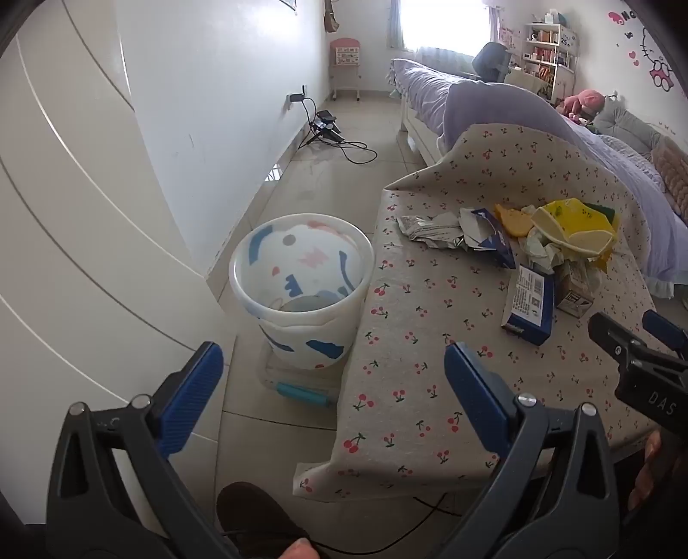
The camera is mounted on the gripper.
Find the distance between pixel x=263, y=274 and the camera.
41.1 cm.
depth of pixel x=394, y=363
22.0 cm.
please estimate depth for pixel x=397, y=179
110.4 cm.
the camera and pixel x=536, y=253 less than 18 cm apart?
No.
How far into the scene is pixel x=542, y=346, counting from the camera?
21.3 cm.
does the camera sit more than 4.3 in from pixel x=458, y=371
No.
